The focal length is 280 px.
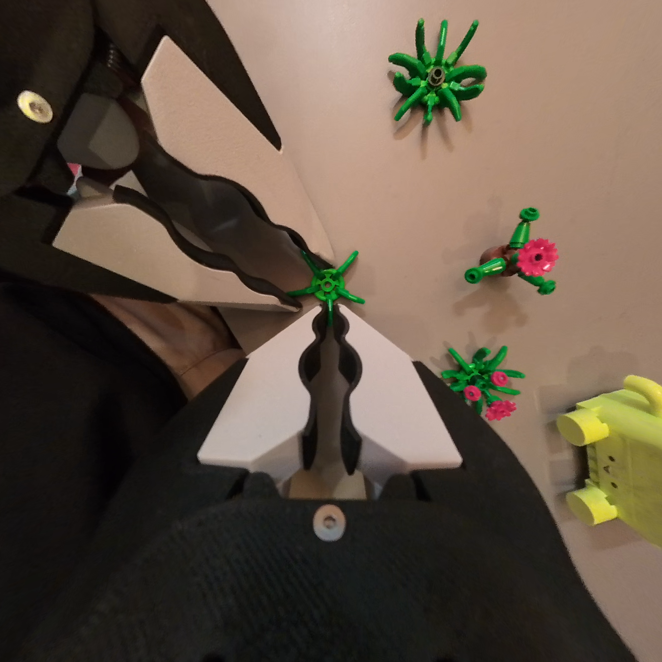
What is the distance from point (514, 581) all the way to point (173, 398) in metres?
0.202

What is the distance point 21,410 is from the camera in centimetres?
13.4

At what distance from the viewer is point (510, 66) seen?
5.19 inches

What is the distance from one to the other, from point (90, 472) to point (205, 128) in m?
0.164

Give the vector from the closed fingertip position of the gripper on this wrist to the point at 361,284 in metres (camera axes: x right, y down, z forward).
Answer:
(0.017, -0.012, 0.006)

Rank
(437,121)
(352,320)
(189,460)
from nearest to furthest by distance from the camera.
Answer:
(189,460), (352,320), (437,121)

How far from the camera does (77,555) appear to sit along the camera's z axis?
12.7cm

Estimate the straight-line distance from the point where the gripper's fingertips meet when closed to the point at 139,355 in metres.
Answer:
0.141

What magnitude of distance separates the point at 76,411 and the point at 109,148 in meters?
0.126

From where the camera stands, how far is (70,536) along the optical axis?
0.128 metres

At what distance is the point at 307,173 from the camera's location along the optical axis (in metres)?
0.150

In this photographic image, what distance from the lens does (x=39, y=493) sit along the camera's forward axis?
12.7 centimetres

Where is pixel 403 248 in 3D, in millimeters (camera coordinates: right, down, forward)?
(40, -45, 153)

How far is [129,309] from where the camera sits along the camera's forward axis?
209 millimetres

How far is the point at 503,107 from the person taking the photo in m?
0.135

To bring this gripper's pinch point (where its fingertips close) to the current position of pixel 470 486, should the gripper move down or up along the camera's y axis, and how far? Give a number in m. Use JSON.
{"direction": "down", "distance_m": 0.048}

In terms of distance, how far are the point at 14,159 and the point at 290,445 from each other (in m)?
0.101

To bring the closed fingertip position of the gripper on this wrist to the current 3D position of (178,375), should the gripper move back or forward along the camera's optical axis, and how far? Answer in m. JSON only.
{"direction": "forward", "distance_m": 0.056}

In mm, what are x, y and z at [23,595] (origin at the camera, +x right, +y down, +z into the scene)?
(-129, 111, 116)

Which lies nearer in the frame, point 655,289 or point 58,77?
point 58,77

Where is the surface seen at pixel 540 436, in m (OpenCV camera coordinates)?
(0.125, 0.063, 0.165)

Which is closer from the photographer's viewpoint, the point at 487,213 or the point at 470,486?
the point at 470,486

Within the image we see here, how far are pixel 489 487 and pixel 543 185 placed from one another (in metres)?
0.153

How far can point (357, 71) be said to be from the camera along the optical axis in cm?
13.8

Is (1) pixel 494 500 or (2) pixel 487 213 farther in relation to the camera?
(2) pixel 487 213

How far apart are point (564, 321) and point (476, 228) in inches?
2.77

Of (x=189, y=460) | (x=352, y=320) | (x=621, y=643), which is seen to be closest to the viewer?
(x=621, y=643)
